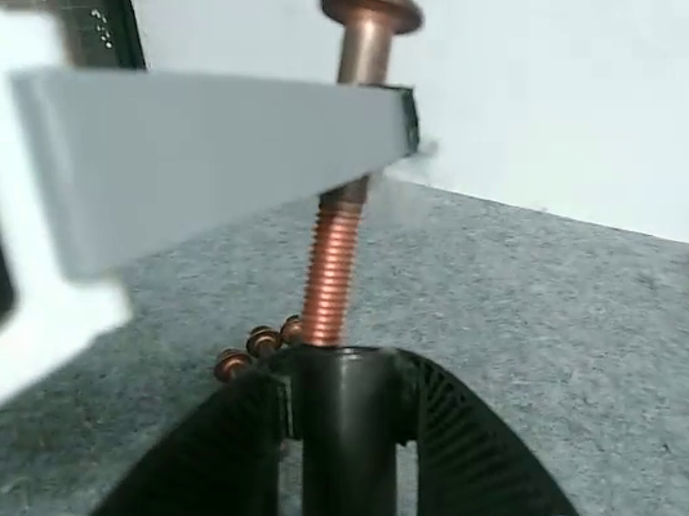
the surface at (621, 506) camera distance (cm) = 24.5
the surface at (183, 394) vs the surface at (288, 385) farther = surface at (183, 394)
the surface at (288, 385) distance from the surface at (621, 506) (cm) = 20.5
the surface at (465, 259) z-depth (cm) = 43.6
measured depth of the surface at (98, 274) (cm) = 6.9
